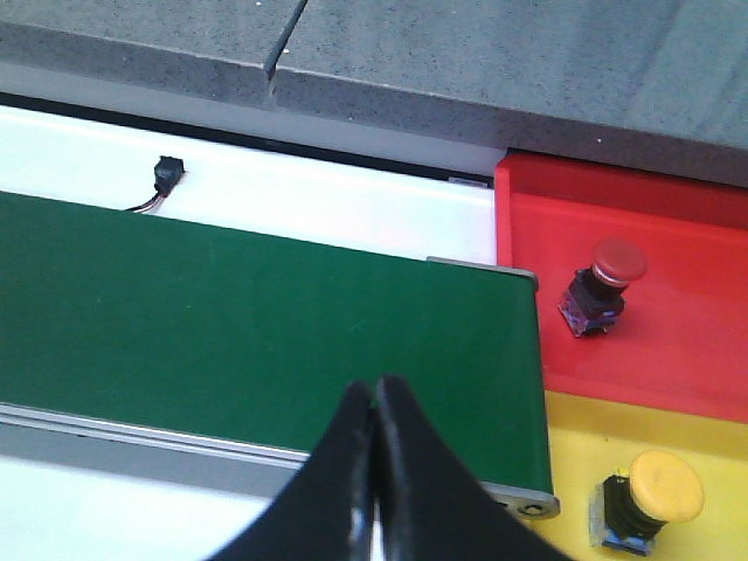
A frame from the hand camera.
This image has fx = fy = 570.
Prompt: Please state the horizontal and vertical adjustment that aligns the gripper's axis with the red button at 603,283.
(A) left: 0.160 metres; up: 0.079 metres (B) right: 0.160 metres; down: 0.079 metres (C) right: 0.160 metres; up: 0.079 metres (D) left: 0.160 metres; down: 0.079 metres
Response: (B)

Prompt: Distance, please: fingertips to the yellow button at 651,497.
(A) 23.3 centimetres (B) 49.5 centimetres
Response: (A)

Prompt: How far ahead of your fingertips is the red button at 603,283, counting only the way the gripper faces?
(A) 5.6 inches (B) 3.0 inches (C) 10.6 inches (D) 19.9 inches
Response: (C)

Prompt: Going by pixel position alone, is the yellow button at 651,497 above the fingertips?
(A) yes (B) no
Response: (B)

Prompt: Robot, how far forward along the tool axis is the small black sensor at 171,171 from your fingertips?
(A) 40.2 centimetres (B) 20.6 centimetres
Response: (A)

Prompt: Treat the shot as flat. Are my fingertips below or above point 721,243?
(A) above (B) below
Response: (B)

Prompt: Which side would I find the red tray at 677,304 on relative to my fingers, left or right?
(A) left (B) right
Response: (B)

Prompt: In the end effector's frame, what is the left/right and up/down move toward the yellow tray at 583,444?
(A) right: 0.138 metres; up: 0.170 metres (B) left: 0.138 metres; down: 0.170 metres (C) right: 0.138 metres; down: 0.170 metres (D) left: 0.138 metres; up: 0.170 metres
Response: (C)

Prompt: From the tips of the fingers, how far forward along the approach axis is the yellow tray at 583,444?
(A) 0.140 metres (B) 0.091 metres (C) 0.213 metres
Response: (C)

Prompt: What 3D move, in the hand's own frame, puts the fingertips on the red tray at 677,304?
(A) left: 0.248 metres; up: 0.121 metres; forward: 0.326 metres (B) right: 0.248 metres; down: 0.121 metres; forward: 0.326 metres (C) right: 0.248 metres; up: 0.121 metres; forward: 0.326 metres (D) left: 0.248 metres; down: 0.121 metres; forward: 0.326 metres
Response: (B)

